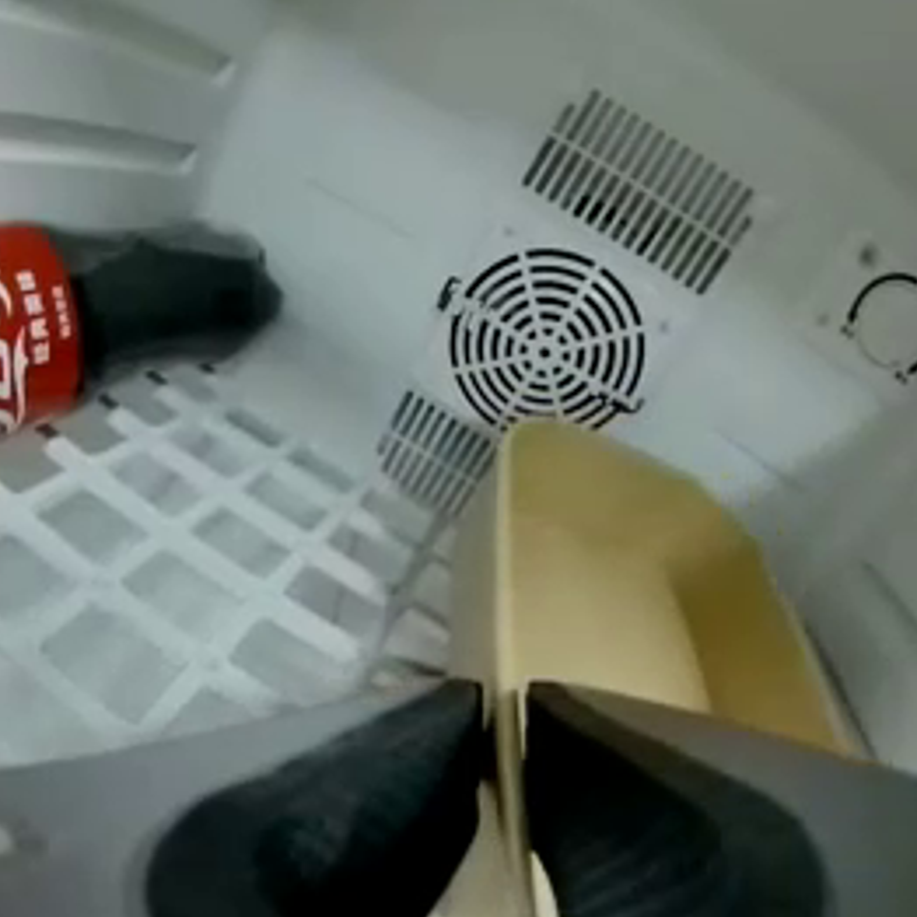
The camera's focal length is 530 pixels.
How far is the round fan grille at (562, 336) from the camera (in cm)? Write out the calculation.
Actual span ~ 8.6 cm
Edge pixels: (446, 336), (645, 336)
Span in pixels = 645 - 446 = 199 px
Depth = focal length * actual span / span in pixels = 530 * 8.6 / 199 = 22.9 cm
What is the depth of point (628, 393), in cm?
22.6
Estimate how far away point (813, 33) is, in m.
0.156
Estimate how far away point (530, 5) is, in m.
0.179
